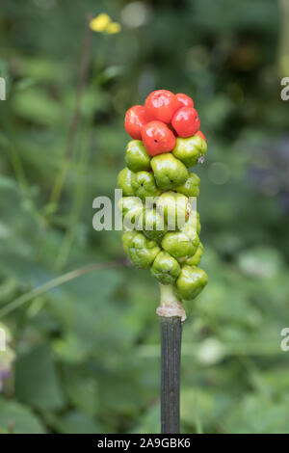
[request] The plant stem seen at (x=74, y=120) nearer to the lens than the vertical stalk seen at (x=170, y=358)?
[reply] No
[request] The spot at (x=257, y=331) nearer to the lens than the unripe green berry seen at (x=169, y=171)?
[reply] No
[request] The spot at (x=159, y=136) nearer to the lens than the spot at (x=267, y=342)?
[reply] Yes
[request] What's the z-distance of the arum berry spike from the camera? Reply in plain English.
[reply] Roughly 20.4 cm.
